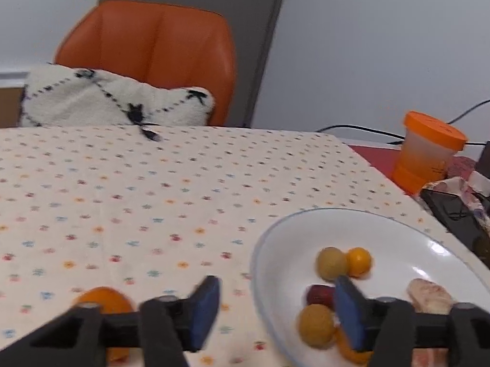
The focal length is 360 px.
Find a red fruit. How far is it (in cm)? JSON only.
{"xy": [318, 294], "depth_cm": 23.8}
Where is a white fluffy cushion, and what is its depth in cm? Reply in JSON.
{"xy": [60, 96], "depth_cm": 67.0}
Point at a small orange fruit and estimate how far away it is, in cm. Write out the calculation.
Pixel: (360, 260)
Edge pixels: (358, 247), (361, 276)
Size in pixels = sqrt((361 - 358)**2 + (276 - 247)**2) = 29 px
True size ~ 2.4 cm
Distance = focal length * true size / size in pixels = 360 * 2.4 / 29 = 29.8 cm
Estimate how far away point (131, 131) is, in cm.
45.3
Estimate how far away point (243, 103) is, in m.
1.874
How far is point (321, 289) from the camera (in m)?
0.241
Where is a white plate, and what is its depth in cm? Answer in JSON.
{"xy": [405, 254], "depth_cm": 31.7}
